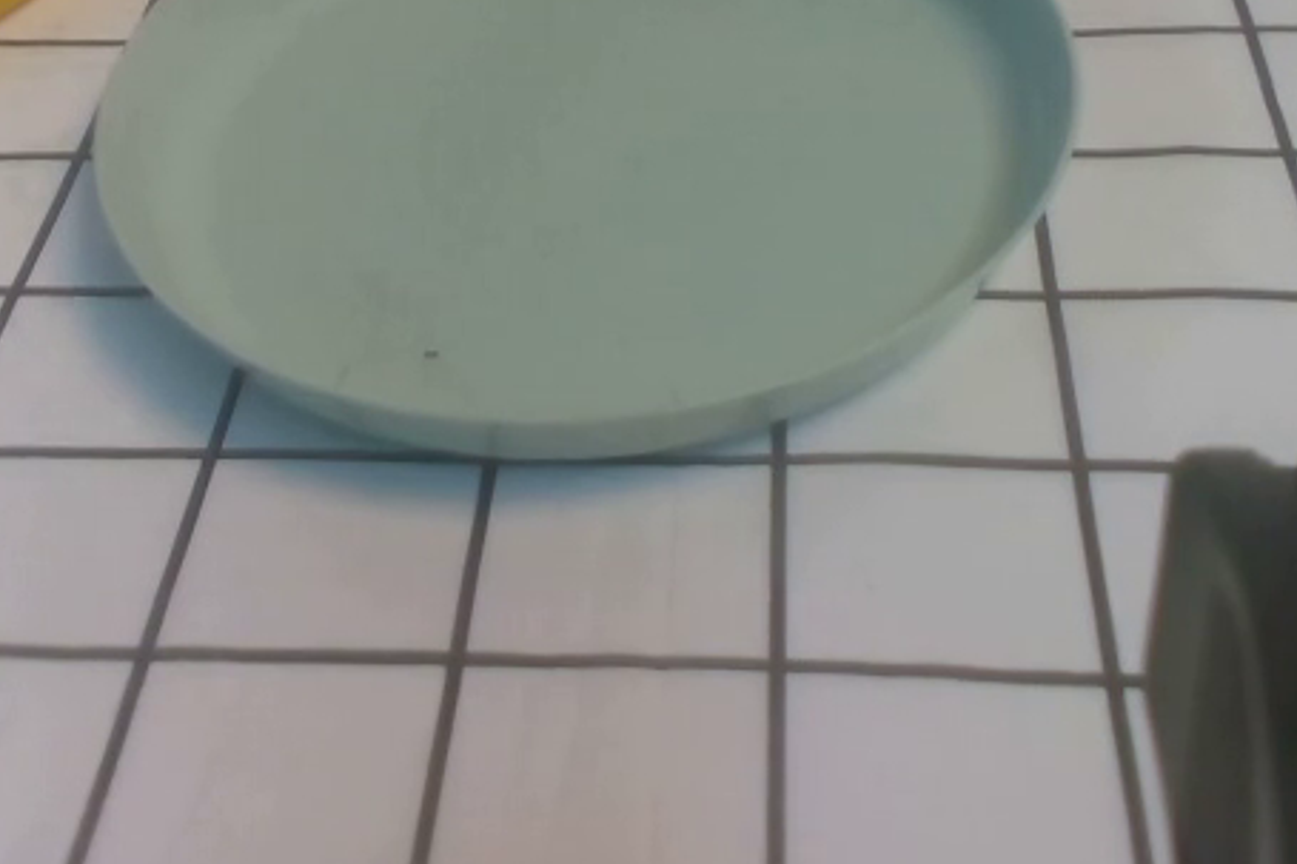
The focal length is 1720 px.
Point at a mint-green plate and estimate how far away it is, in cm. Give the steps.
Pixel: (560, 141)
Edges: (98, 139), (1067, 139)
Apparent size = 1067 − 98 = 969 px
Actual size ≈ 19.5 cm
Depth = focal length × actual size / apparent size = 1720 × 19.5 / 969 = 34.6 cm
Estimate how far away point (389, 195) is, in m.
0.359
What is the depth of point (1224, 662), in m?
0.090
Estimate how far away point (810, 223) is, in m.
0.345
